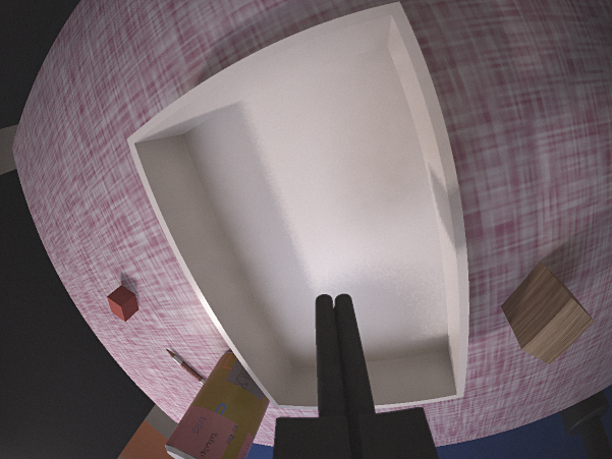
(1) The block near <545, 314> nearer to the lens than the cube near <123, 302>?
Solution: Yes.
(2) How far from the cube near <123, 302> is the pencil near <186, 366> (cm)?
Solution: 11.4 centimeters.
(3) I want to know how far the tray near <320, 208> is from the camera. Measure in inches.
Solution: 6.1 inches.
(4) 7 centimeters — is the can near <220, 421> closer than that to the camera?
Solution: No.
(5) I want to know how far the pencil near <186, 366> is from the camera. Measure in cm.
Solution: 27.7 centimeters.
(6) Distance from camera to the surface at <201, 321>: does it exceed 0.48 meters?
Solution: No.
